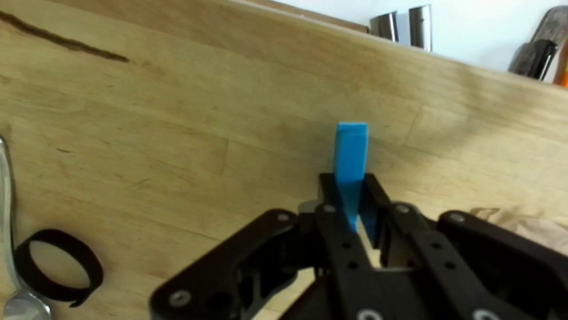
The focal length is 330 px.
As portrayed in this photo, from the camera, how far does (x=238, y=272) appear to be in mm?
93

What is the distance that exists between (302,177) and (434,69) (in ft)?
0.277

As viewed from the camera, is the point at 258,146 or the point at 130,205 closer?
the point at 258,146

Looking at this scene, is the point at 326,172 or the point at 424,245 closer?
the point at 424,245

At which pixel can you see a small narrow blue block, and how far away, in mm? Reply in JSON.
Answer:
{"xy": [350, 153], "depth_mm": 151}

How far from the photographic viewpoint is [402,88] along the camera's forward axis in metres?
0.156

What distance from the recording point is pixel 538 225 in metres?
0.172

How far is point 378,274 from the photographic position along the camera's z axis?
9.3cm

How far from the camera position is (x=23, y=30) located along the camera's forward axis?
0.170 meters

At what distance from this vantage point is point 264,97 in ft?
0.548

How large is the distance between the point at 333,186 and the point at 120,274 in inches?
6.83

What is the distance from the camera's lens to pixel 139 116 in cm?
18.1

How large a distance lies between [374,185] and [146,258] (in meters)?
0.162

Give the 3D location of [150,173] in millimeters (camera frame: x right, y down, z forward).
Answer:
(-81, 7, 195)

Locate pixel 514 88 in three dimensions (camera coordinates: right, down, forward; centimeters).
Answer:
(10.4, -3.3, 14.9)

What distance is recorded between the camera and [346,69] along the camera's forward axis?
0.511 ft

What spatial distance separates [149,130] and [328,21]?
0.709 feet

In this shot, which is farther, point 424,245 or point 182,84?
point 182,84
